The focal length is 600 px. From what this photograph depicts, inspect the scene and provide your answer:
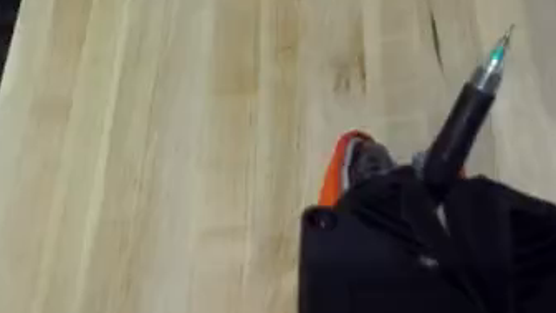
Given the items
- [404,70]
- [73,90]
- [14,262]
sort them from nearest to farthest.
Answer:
[404,70] → [14,262] → [73,90]

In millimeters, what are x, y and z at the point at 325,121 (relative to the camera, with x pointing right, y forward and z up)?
(38, 478, 28)

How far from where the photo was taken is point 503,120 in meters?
0.44

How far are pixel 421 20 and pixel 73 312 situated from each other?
361 mm

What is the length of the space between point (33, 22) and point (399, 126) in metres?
0.40

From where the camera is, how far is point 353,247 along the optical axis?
0.510 ft

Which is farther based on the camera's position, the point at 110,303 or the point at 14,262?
the point at 14,262

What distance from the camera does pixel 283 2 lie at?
537 mm

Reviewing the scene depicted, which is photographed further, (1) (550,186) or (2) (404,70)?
(2) (404,70)

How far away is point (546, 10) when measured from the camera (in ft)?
1.51

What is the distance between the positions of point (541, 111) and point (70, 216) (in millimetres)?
382

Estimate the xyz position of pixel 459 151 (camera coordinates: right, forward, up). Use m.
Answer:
(0.057, 0.187, 0.002)

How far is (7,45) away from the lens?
1.88 m

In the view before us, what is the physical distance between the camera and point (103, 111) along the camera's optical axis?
0.55m

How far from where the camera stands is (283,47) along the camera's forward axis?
0.52m

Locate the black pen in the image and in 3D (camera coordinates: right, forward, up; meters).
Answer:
(465, 121), at (0.059, 0.188, 0.011)

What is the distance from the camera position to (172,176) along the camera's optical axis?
0.50 metres

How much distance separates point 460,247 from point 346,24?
14.90 inches
